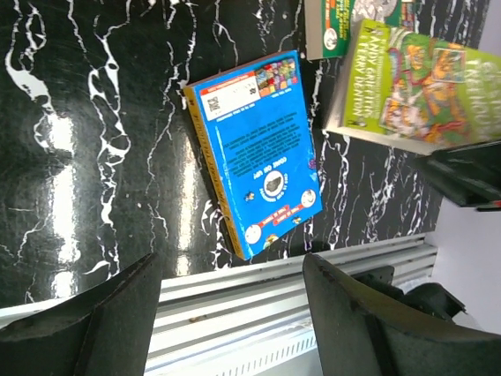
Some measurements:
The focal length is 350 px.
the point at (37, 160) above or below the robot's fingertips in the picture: above
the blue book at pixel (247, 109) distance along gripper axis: 8.8 inches
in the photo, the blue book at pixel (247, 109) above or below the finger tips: above
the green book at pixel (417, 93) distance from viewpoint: 15.3 inches
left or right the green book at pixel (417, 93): right
